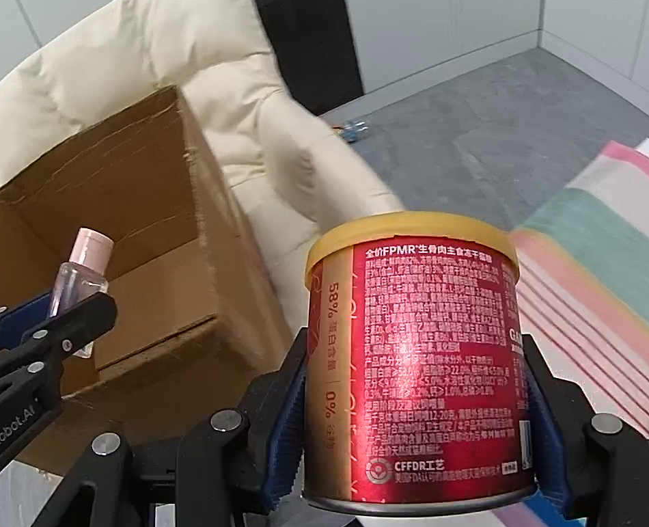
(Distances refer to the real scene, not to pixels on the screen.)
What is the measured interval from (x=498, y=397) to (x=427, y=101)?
1.332m

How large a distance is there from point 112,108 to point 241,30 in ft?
0.743

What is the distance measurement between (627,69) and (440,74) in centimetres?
63.7

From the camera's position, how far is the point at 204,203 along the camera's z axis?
0.293 meters

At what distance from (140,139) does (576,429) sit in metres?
0.474

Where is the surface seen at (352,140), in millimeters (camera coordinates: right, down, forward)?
(76, -366, 1221)

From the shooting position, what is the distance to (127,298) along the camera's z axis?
0.533m

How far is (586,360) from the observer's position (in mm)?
306

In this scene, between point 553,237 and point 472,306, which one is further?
point 553,237

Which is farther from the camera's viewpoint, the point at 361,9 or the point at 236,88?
the point at 361,9

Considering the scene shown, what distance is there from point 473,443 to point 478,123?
124.3 centimetres

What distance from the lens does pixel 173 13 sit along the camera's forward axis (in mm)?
496

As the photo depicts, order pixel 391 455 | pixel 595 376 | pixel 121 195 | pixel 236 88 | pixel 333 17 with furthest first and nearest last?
pixel 333 17, pixel 236 88, pixel 121 195, pixel 595 376, pixel 391 455

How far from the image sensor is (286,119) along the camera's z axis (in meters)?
0.486

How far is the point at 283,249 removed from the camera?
527 mm

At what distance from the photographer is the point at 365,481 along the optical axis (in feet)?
0.238

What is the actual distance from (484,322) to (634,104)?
4.703ft

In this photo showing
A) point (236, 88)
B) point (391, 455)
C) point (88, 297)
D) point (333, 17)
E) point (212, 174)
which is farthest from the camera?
point (333, 17)

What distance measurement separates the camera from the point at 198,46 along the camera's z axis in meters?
0.518

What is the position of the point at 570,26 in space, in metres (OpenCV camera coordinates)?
(0.815, -0.823, 1.101)

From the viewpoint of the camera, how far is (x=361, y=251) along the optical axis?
0.296 feet

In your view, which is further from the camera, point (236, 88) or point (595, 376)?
point (236, 88)

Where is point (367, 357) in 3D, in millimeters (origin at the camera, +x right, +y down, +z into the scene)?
(8, 19, 82)
